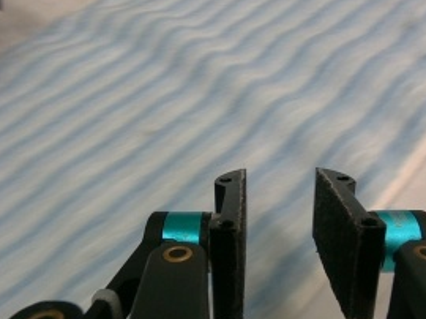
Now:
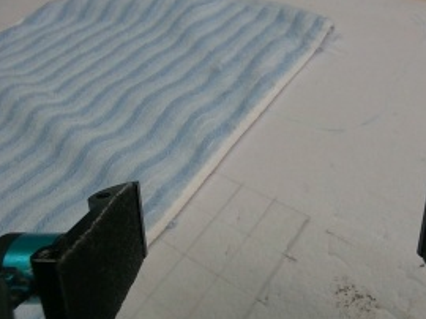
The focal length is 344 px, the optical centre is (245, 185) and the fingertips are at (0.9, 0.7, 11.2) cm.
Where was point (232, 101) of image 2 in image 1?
out of view
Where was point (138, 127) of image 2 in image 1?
[327, 88]
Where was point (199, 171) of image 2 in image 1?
[416, 149]
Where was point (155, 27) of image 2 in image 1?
out of view
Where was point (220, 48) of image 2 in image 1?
out of view
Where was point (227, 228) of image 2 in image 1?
out of view
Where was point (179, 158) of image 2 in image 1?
[384, 131]
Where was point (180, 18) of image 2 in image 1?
out of view
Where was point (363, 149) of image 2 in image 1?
out of view
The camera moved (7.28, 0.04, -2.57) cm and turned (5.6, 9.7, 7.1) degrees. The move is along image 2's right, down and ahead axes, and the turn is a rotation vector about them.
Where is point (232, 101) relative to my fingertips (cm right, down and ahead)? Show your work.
Same point in image 1: out of view, so can't triangulate
Depth by eye: about 22.7 cm
Right of the camera = (x - centre x) * depth / focal length = (232 - 245) * 22.7 / 344 = -0.9 cm
Down from the camera = (y - centre y) * depth / focal length = (101 - 185) * 22.7 / 344 = -5.5 cm
Offset = (right, down, depth) - fingertips = (-0.9, -5.5, 22.7) - (0.9, 0.7, 11.2) = (-1.8, -6.2, 11.5) cm
Would the fingertips close on that exact spot? no
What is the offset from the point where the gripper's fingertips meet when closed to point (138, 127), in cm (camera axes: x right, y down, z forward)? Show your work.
Same point in image 1: (327, 88)
Lens distortion: small
Corrected for the turn = (327, 88) rotated by (-5.6, -9.7, -7.1) degrees = (256, 120)
Parallax in x = 256 - 138 = 118 px
Pixels from centre = 256 - 245 = 11 px
Depth = (focal length * move right - pixels from centre * move ahead) / parallax = (344 * 7.28 - 11 * (-2.57)) / 118 = (2504.32 - (-28.27)) / 118 = 2532.59 / 118 = 21.5 cm
Right of the camera = (x - centre x) * depth / focal length = (138 - 245) * 21.5 / 344 = -6.7 cm
Down from the camera = (y - centre y) * depth / focal length = (127 - 185) * 21.5 / 344 = -3.6 cm
Offset = (right, down, depth) - fingertips = (-6.7, -3.6, 21.5) - (0.9, 0.7, 11.2) = (-7.6, -4.3, 10.3) cm
Would the fingertips close on that exact spot? no
